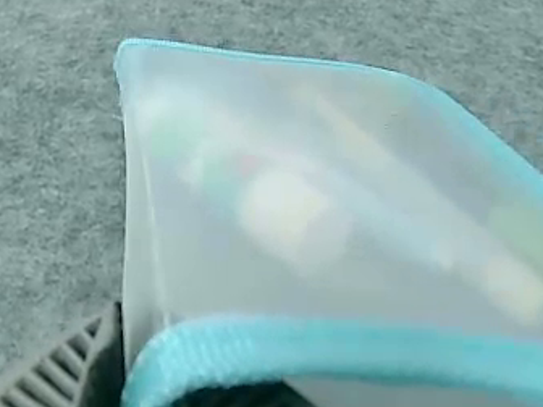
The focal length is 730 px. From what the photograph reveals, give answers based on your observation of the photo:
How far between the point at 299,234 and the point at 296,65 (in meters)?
0.11

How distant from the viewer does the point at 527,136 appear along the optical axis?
303mm

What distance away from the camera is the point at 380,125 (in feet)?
0.84

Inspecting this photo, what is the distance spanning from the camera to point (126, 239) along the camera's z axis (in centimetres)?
23.4

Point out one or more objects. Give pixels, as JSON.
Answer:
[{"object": "zipper band", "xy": [495, 360]}]

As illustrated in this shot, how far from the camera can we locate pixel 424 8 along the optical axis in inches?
13.92

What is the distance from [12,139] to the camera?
0.871 feet

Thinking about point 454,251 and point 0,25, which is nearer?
point 454,251

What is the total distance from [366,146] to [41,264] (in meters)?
0.11

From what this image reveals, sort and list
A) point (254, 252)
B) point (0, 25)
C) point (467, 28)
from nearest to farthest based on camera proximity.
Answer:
point (254, 252), point (0, 25), point (467, 28)

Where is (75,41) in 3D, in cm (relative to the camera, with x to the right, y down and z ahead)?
(-8.4, -7.0, 30.8)

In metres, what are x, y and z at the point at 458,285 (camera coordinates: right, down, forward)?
(0.049, 0.021, 0.196)

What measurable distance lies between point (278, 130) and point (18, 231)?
0.09 m

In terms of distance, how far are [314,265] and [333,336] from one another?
9.1cm

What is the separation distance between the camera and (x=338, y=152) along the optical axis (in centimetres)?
23.6

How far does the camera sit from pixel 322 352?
0.10 meters

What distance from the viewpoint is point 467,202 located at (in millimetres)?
226

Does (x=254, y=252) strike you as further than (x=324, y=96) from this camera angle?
No
